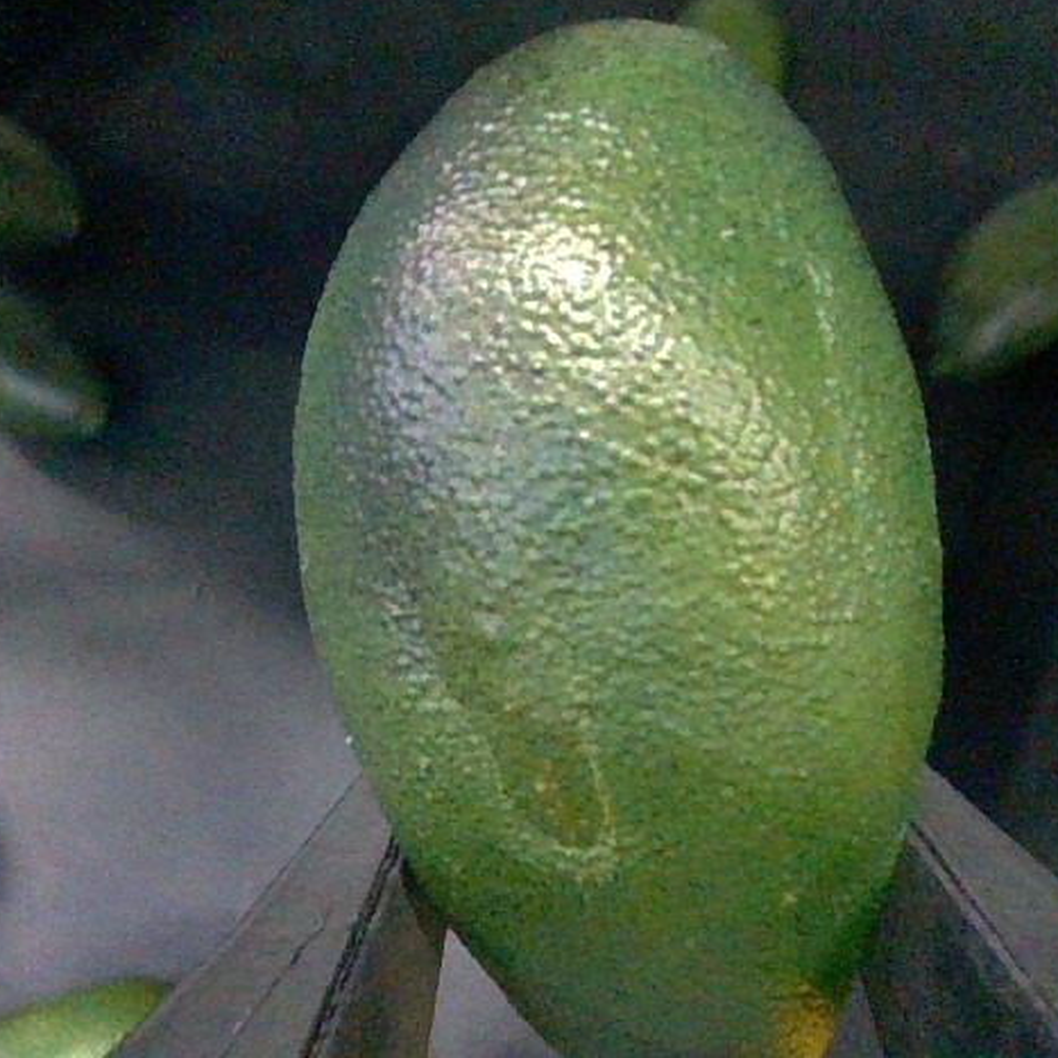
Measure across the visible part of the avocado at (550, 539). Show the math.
Actual span: about 5.0 cm
Edge pixels: (300, 539), (939, 539)
Apparent span = 939 - 300 = 639 px
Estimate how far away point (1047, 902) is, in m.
0.068
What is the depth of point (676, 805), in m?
0.063
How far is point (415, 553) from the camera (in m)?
0.064
